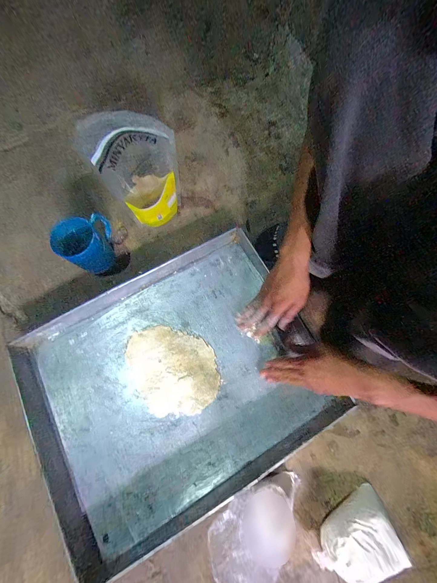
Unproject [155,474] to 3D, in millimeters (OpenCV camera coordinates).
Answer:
(-113, 326, 408)

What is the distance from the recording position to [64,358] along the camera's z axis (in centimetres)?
45.9

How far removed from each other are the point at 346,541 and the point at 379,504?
85 millimetres

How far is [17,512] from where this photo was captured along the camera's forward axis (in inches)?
15.21

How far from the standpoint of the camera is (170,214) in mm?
529

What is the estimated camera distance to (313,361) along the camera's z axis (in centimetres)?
37.6

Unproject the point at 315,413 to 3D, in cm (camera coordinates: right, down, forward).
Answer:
(18.7, 23.5, 44.1)

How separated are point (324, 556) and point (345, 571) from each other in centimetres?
2.9

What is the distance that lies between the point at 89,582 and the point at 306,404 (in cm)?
44.1

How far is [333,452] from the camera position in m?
0.424

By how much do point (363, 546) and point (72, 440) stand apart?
20.12 inches

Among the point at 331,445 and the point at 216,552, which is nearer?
the point at 216,552

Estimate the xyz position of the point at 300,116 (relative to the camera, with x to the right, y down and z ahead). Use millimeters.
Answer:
(218, -464, 606)

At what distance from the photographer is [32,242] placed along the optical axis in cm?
52.2

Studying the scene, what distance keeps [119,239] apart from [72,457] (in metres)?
0.441

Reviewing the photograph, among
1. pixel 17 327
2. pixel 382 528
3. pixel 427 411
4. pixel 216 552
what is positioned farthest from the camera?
pixel 17 327

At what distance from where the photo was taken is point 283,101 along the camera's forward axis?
61.9 cm

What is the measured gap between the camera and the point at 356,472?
16.31 inches

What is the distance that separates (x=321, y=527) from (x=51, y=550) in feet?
1.456

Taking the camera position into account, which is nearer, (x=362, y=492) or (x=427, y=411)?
(x=427, y=411)

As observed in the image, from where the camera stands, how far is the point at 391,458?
1.370ft

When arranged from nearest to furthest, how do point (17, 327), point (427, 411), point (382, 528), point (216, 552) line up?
point (216, 552), point (427, 411), point (382, 528), point (17, 327)

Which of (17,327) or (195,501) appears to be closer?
(195,501)
